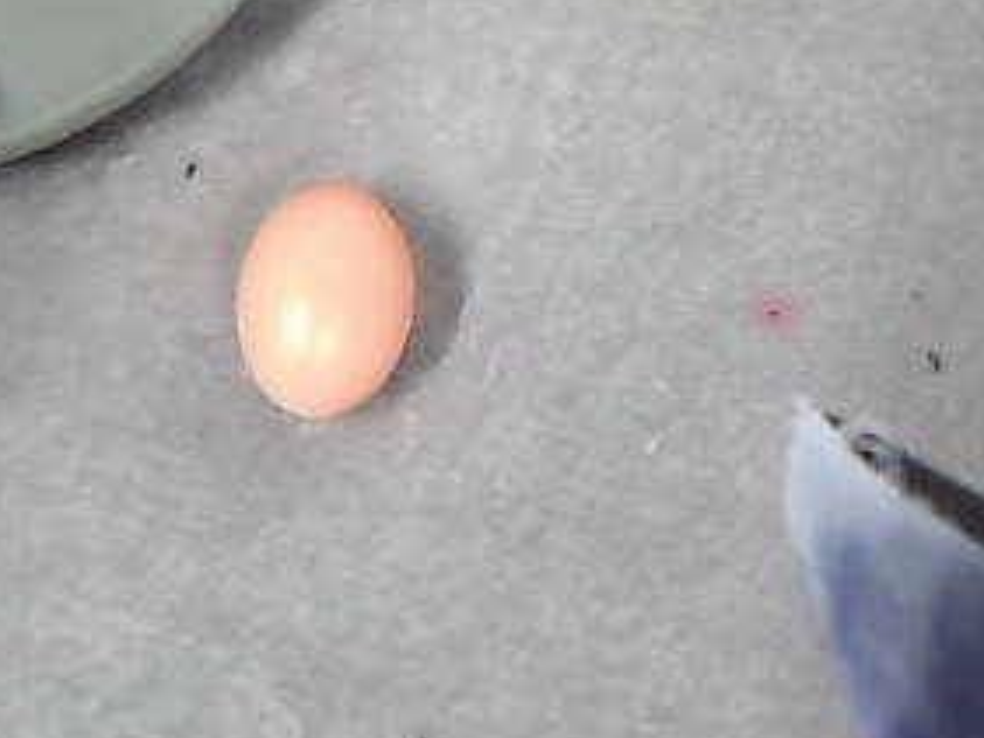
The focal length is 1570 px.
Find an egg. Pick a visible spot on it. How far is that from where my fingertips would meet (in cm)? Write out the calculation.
Where the fingertips would meet: pixel (285, 445), depth ≈ 13.4 cm
Egg: pixel (323, 285), depth ≈ 37.2 cm
Forward = object depth - fingertip depth = 37.2 - 13.4 = 23.8 cm
Right of the fingertips ≈ 0.9 cm
Down from the fingertips ≈ 0.8 cm
Distance = √(forward² + right² + down²) = √(23.8² + 0.9² + 0.8²) = 23.8 cm
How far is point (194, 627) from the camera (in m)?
0.376
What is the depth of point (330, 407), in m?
0.374
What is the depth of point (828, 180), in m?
0.396
